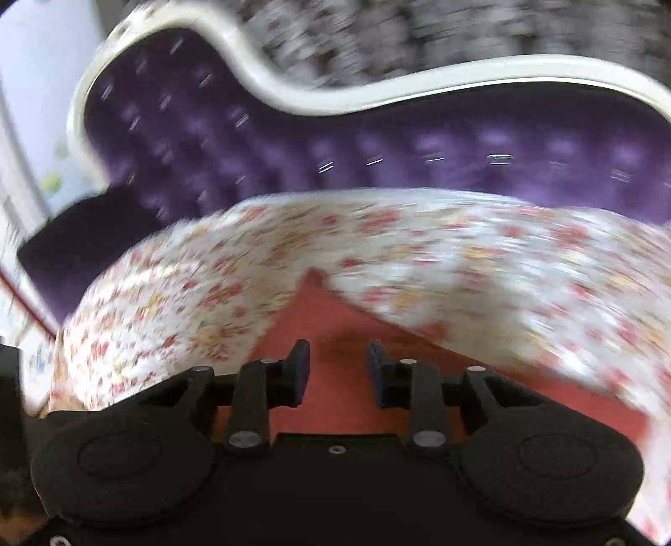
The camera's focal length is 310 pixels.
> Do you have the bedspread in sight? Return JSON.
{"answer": true}
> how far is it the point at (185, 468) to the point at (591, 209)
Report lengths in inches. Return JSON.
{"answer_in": 17.8}
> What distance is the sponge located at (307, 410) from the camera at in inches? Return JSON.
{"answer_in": null}
